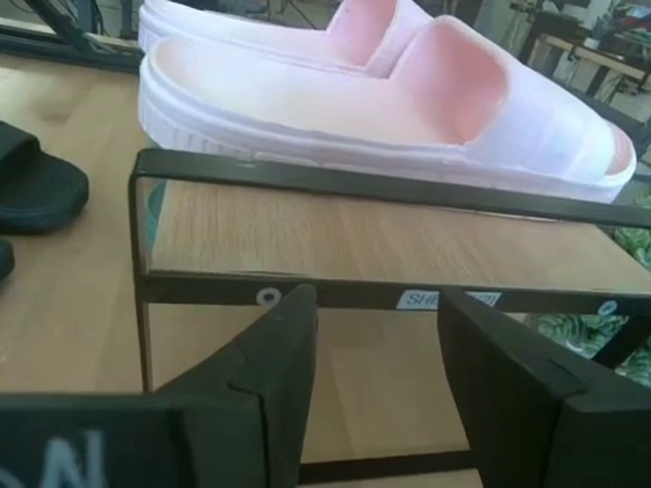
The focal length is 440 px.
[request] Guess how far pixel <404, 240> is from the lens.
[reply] approximately 15.8 centimetres
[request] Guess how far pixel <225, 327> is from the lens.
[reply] approximately 30.9 centimetres
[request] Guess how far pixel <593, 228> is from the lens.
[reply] approximately 19.9 centimetres
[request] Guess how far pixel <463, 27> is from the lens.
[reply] approximately 20.3 centimetres
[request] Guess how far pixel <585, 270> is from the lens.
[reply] approximately 16.8 centimetres
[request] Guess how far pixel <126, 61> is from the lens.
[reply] approximately 66.2 centimetres
